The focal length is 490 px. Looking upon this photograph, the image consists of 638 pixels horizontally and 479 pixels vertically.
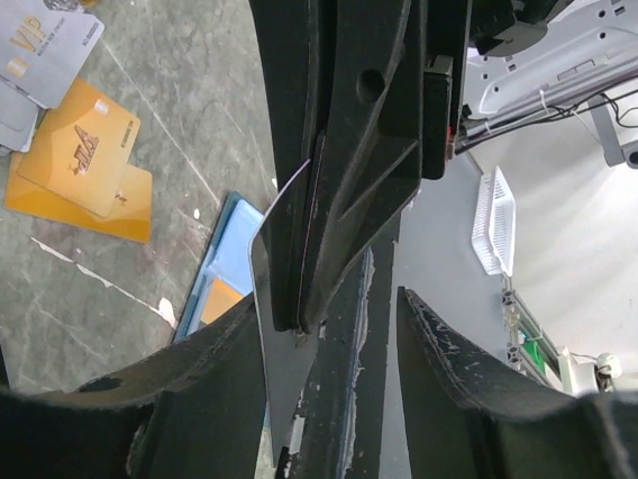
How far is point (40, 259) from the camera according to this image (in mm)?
276

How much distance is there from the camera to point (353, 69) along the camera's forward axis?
5.54 inches

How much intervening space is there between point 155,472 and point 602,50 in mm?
513

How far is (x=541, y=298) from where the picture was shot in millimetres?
1752

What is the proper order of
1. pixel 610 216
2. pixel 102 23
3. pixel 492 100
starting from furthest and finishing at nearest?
pixel 610 216, pixel 492 100, pixel 102 23

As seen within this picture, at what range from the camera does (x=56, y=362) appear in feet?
0.88

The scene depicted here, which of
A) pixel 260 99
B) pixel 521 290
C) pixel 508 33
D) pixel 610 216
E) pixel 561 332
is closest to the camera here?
pixel 508 33

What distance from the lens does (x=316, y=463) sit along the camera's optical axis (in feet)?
1.28

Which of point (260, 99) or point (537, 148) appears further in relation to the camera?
point (537, 148)

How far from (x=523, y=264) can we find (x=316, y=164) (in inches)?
62.82

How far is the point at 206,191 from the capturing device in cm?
38.8

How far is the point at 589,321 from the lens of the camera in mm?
1882

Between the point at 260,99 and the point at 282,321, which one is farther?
the point at 260,99

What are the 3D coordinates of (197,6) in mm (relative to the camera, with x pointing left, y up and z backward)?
(110, 211, -447)

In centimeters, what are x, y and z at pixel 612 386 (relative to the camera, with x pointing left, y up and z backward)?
(-64.7, -32.3, -101.3)

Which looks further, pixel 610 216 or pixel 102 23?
pixel 610 216

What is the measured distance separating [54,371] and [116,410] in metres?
0.24

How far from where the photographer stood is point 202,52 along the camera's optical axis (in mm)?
435

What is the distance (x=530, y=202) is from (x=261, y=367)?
1354mm

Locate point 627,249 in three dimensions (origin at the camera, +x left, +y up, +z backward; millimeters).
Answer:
(-983, -31, -1465)

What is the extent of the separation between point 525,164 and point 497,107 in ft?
2.53

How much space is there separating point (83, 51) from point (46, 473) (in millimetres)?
330

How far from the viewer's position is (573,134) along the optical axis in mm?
1110
